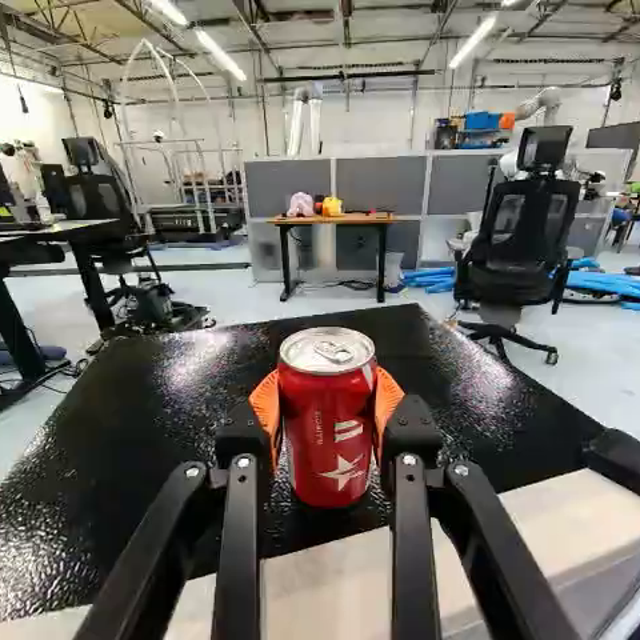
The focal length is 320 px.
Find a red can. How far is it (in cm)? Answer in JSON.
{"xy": [328, 420], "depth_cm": 17.1}
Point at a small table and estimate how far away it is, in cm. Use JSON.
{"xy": [331, 219], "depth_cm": 249.8}
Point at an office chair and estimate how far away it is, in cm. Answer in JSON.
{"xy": [524, 239], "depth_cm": 161.0}
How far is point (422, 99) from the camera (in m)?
6.624
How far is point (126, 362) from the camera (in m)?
0.368
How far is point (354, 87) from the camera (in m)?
6.468
